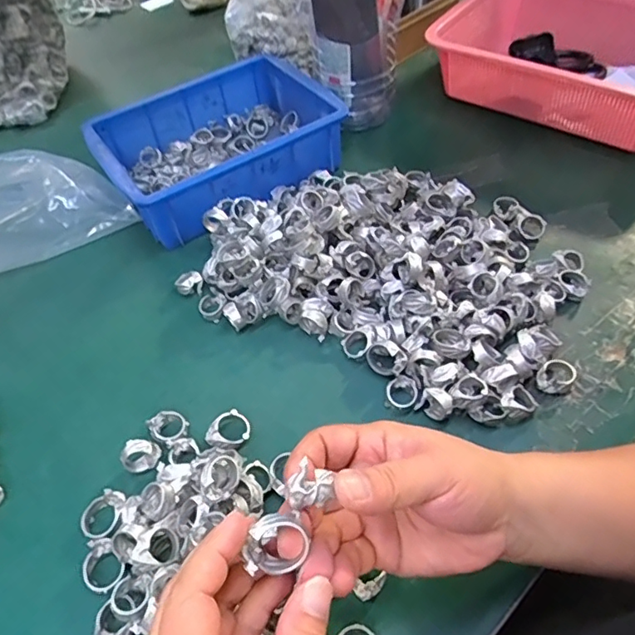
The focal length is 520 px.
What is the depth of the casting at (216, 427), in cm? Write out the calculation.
Opposite edges: (206, 431), (251, 431)
Actual span: about 3.3 cm
Span in the image = 251 - 206 = 45 px
Distance from the camera = focal length * actual span / span in the image = 520 * 3.3 / 45 = 38.1 cm
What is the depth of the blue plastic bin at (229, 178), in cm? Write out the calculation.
Opposite edges: (122, 191), (329, 90)
Actual span: about 25.7 cm
Span in the image = sqrt((329 - 122)^2 + (191 - 90)^2) = 230 px
Distance from the camera = focal length * actual span / span in the image = 520 * 25.7 / 230 = 58.1 cm
